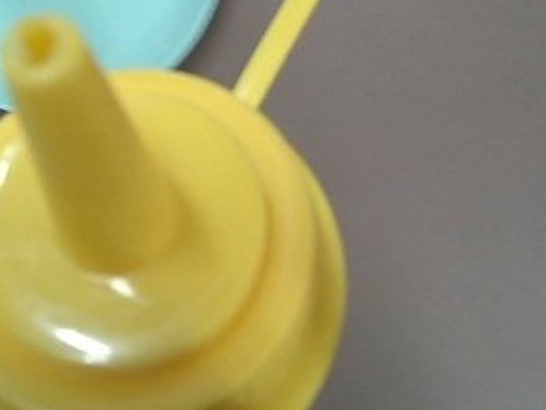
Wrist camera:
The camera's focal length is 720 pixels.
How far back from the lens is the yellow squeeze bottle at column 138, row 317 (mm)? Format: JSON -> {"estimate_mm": 78}
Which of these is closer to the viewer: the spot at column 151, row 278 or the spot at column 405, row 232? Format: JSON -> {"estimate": "spot at column 151, row 278"}
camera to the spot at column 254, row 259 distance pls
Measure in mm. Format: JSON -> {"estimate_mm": 83}
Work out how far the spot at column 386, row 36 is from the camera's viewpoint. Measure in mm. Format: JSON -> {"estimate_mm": 403}
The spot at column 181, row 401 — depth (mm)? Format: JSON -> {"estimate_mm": 80}
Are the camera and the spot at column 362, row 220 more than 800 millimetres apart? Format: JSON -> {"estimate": false}
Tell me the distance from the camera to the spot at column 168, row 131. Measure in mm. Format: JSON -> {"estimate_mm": 86}
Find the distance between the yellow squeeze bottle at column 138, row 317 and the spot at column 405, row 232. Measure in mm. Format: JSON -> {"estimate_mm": 358}
